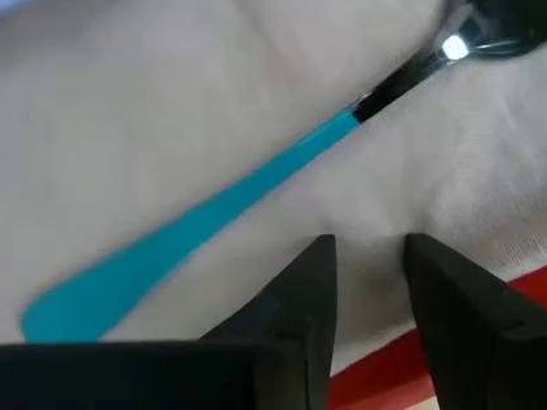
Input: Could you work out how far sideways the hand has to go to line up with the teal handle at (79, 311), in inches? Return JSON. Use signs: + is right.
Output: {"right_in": -2.9}
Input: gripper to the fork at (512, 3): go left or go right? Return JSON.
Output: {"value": "right"}
